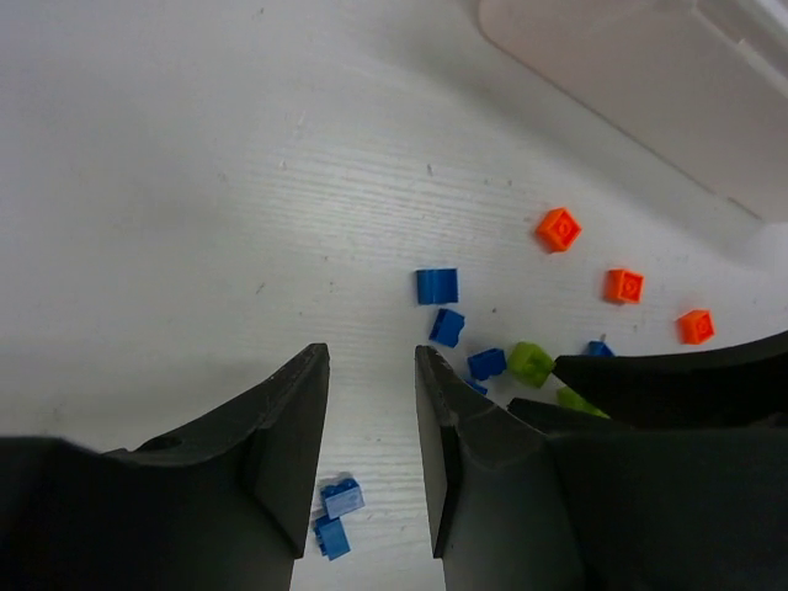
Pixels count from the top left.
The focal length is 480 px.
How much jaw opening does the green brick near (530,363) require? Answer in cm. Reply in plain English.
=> 2.0 cm, roughly.
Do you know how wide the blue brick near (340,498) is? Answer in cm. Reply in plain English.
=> Around 1.6 cm, I'd say.
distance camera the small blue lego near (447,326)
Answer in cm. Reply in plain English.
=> Close to 21.6 cm.
